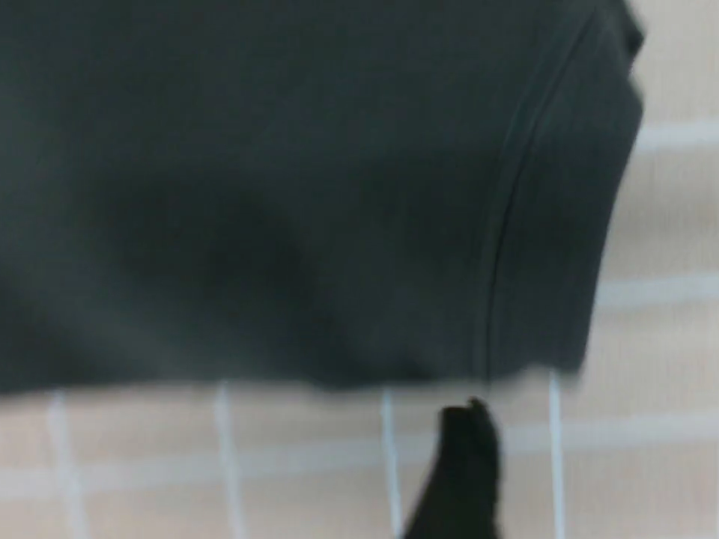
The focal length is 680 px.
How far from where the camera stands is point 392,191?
6.82 inches

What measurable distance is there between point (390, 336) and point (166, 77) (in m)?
0.087

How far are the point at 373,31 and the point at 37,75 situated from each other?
8.4 centimetres

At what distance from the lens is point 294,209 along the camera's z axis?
0.575 feet

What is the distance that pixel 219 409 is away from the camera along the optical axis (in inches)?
7.56

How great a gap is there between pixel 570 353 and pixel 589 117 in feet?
0.203

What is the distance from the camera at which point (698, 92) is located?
0.165 meters

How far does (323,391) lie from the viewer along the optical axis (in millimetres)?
189

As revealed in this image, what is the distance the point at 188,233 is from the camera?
17.8 centimetres

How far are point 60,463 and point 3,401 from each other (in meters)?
0.023

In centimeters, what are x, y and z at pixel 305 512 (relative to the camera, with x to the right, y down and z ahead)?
(-1.6, 7.1, 19.7)

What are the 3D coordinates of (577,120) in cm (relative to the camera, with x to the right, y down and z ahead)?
(5.4, -3.7, 16.7)

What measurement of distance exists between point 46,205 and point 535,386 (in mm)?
138

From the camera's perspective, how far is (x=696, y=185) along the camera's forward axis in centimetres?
17.0

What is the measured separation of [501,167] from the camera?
17.0 centimetres

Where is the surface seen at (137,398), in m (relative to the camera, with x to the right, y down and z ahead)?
(-0.062, 0.036, 0.193)

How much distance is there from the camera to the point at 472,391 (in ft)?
0.614
